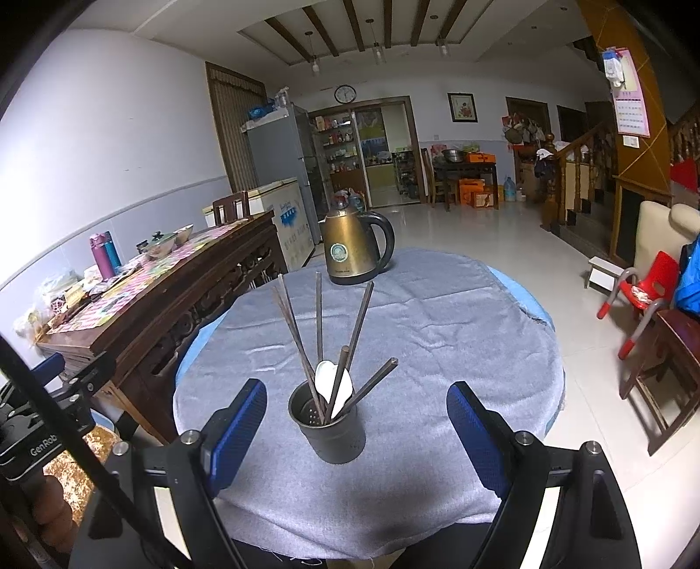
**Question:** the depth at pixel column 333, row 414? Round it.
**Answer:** 12in

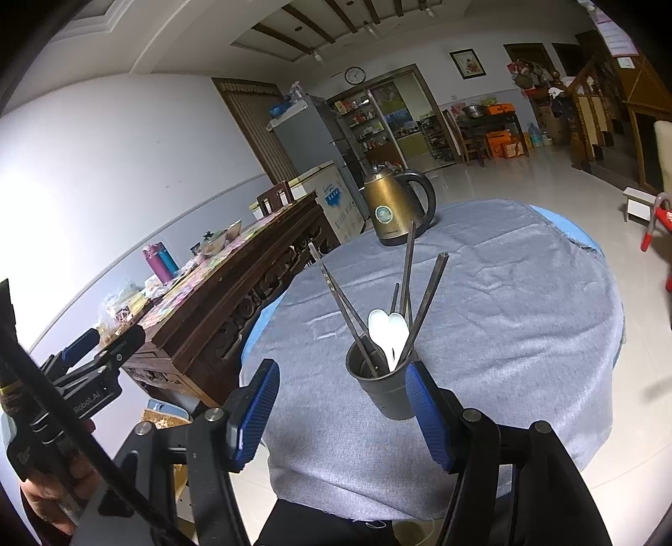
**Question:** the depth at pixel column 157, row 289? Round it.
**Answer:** 36in

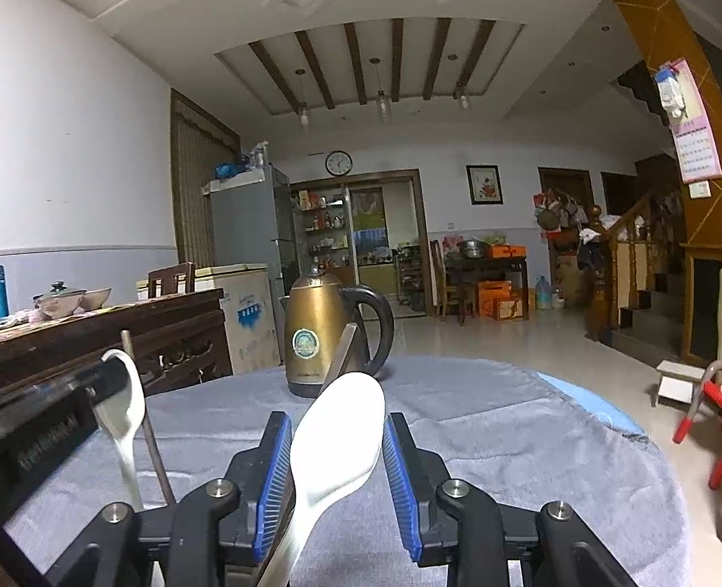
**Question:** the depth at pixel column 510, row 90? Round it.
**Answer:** 137in

